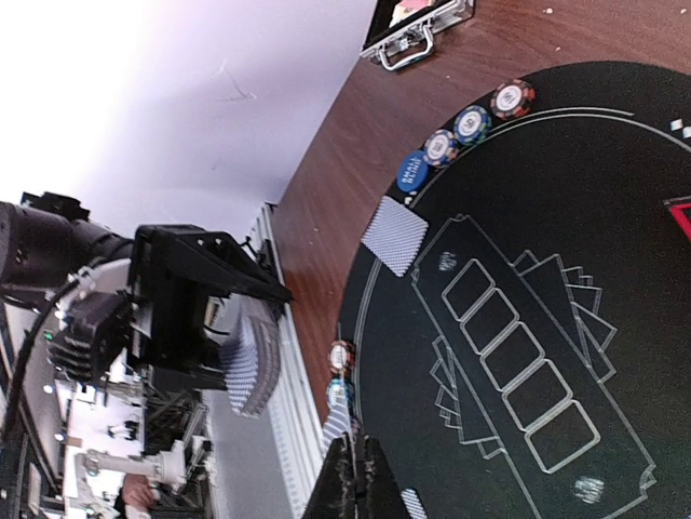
(1) What depth would a depth sensor at the camera report for the point at x=380, y=468 (centimeters)? Leave out the unit.
Solution: 7.3
(2) Find the depth of the point at x=86, y=338. Use centimeters. Leave out the unit.
Solution: 12.9
(3) The point at x=443, y=462 closer than 41 centimeters to the lens? (yes/no)
Solution: yes
(4) What's the distance to the point at x=563, y=76 from the camera position (centimeters)? Leave out the unit.
Solution: 24.6
